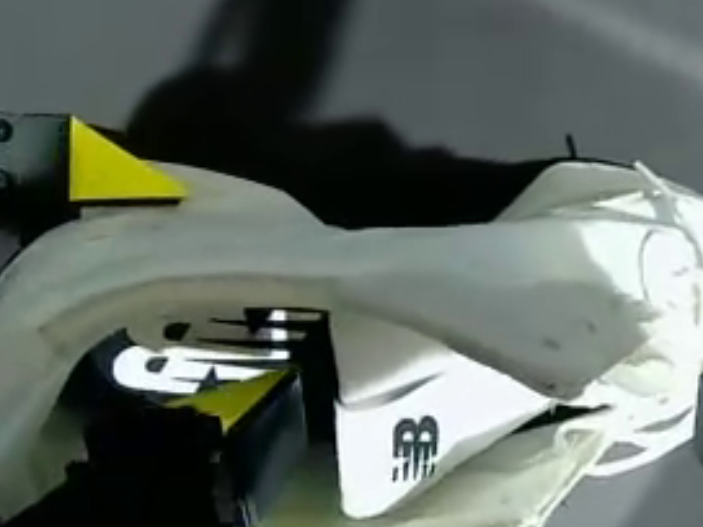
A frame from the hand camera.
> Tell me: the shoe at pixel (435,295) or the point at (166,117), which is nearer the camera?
The shoe at pixel (435,295) is in front.
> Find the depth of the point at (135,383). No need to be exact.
Approximately 15 cm.
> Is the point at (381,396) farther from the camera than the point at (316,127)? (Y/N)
N
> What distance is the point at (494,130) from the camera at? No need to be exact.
It's about 20 cm away.
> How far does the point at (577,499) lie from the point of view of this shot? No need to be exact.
Roughly 26 cm.
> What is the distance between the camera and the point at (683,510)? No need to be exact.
It's about 29 cm away.
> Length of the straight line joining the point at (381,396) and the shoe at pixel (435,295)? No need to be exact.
That's roughly 2 cm.
